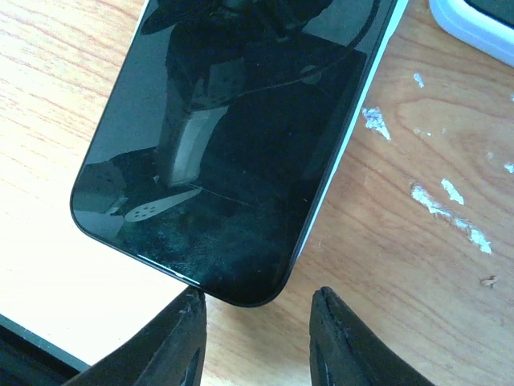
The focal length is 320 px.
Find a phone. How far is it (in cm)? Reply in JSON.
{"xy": [220, 141], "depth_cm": 9.6}
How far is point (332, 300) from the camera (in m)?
0.082
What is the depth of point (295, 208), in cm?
9.2
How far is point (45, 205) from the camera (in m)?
0.117
